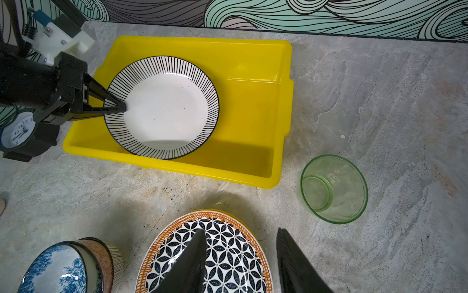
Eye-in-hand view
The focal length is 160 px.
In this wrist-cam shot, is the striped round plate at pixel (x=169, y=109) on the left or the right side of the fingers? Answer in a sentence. With the gripper as reference, the striped round plate at pixel (x=169, y=109) sits to the left.
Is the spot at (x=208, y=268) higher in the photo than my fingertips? No.
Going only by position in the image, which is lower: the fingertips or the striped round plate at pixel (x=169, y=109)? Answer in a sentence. The fingertips are lower in the image.
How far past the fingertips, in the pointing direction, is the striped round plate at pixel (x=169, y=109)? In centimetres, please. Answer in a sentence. Along the tool axis, the striped round plate at pixel (x=169, y=109) sits beyond the tool tip by 28.6 cm.
